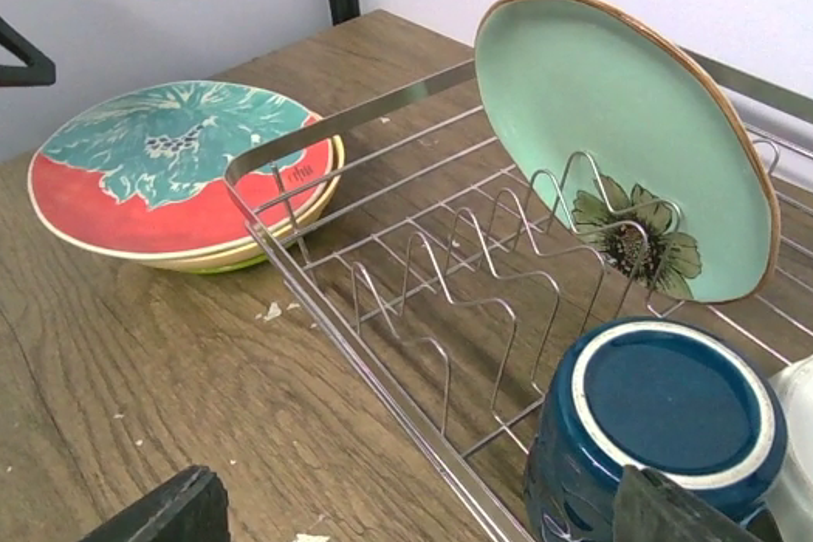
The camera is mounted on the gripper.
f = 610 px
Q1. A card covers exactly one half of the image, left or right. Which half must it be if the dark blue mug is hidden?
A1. Right.

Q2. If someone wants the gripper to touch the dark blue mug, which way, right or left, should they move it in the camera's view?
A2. Right.

